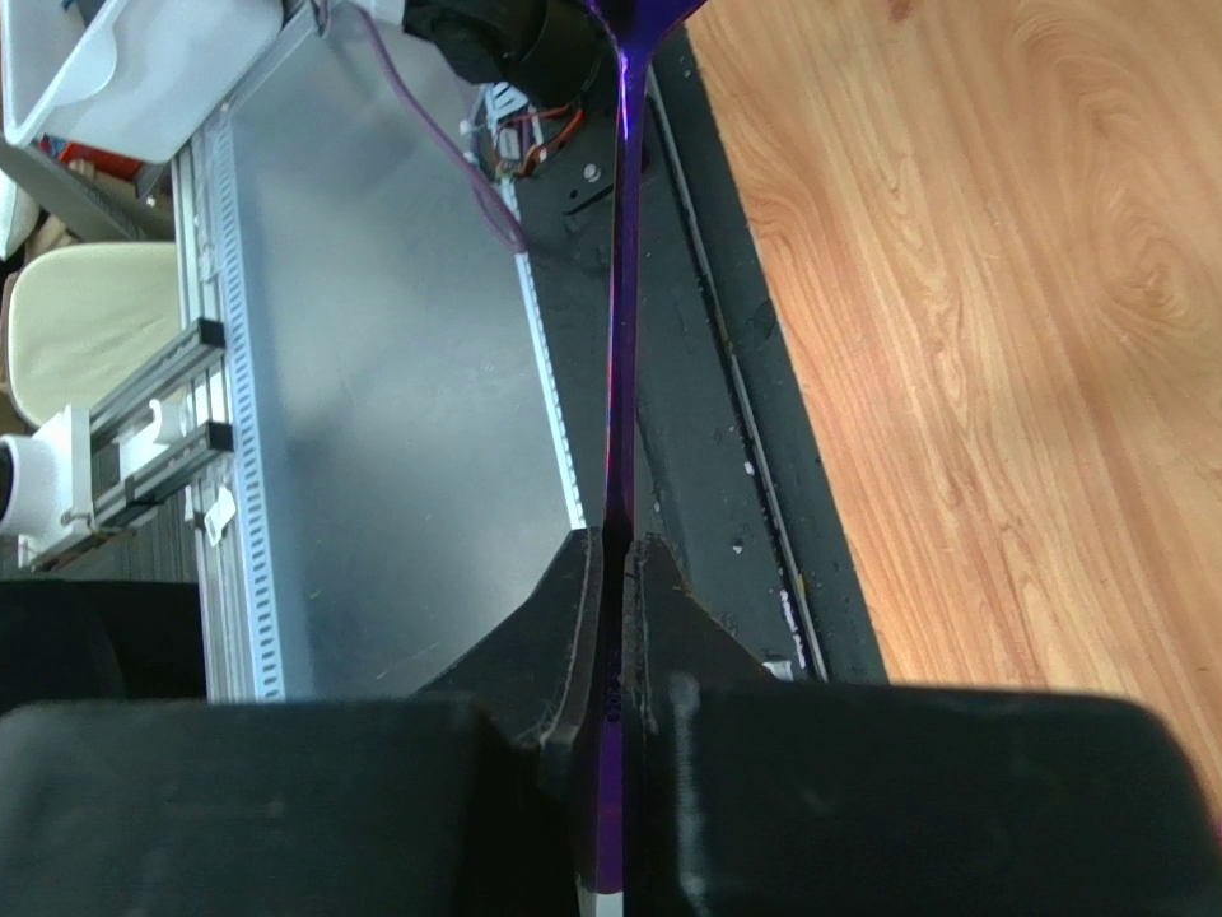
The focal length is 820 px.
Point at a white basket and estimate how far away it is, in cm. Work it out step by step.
Position in the image: (115, 84)
Opposite edges: (3, 80), (237, 80)
Size in the image = 237 - 3 = 234 px
True size ~ 23.3 cm
Distance from the camera = focal length * true size / size in the image = 820 * 23.3 / 234 = 81.6 cm
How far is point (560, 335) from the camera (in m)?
0.54
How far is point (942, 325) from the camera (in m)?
0.40
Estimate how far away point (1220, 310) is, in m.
0.33
